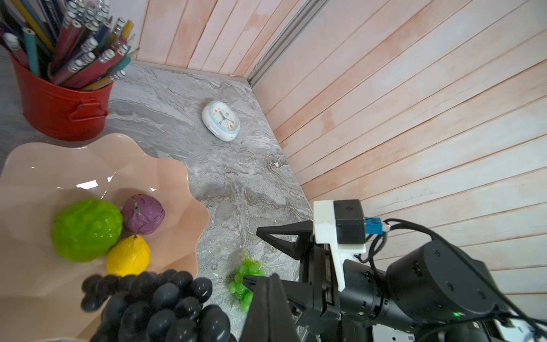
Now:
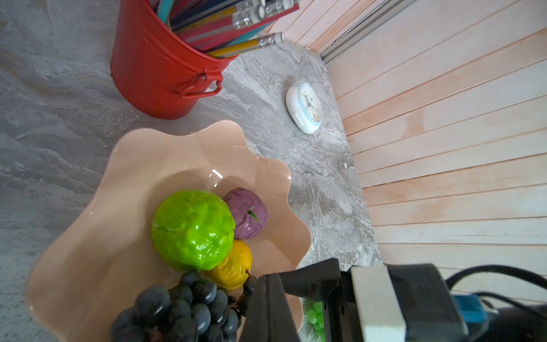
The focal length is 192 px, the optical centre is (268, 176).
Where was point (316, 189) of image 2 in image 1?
[240, 185]
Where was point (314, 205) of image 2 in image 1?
[239, 199]
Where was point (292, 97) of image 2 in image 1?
[205, 114]
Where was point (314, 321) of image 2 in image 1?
[233, 291]
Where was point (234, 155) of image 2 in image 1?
[131, 160]
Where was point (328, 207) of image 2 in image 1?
[256, 199]
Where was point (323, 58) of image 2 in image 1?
[249, 81]
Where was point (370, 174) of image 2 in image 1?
[307, 170]
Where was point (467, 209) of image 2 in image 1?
[380, 183]
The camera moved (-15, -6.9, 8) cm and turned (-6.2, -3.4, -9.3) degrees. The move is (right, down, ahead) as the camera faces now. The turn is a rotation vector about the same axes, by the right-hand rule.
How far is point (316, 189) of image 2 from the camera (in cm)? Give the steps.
In image 1: (240, 185)
Lens distortion: small
With the camera's turn undone = (240, 185) rotated by (6.2, 3.4, 9.3) degrees = (252, 161)
Disparity in x = 252 - 316 = -64 px
Pixels from centre = 252 - 268 = -16 px
Depth = (focal length × move right - pixels from centre × move ahead) / disparity = (192 × (-15) - (-16) × 8) / (-64) = (-2880 - (-128)) / (-64) = -2752 / (-64) = 43.0 cm
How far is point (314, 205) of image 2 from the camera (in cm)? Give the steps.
In image 1: (239, 199)
Lens distortion: small
With the camera's turn undone = (239, 199) rotated by (6.2, 3.4, 9.3) degrees = (249, 174)
Disparity in x = 249 - 314 = -65 px
Pixels from centre = 249 - 268 = -19 px
Depth = (focal length × move right - pixels from centre × move ahead) / disparity = (192 × (-15) - (-19) × 8) / (-65) = (-2880 - (-152)) / (-65) = -2728 / (-65) = 42.0 cm
